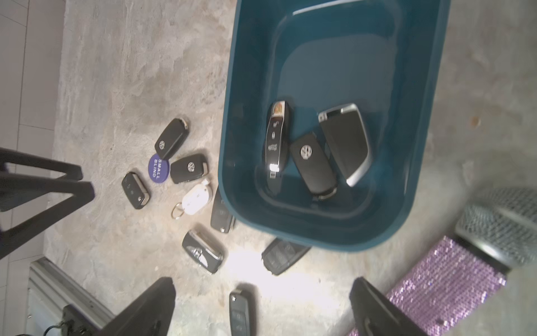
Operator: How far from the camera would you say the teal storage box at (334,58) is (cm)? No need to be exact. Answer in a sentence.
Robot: Along the camera's viewing axis, the teal storage box at (334,58) is 21 centimeters out.
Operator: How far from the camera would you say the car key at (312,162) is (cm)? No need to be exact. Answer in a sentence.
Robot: Along the camera's viewing axis, the car key at (312,162) is 21 centimeters out.
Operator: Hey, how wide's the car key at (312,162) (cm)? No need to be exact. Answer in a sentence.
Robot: The width across the car key at (312,162) works out to 3 centimeters.
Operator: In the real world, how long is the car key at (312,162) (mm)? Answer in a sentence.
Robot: The longest measurement of the car key at (312,162) is around 70 millimeters.
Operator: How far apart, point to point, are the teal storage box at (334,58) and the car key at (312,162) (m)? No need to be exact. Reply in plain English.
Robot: Straight-line distance, the teal storage box at (334,58) to the car key at (312,162): 0.12 meters.
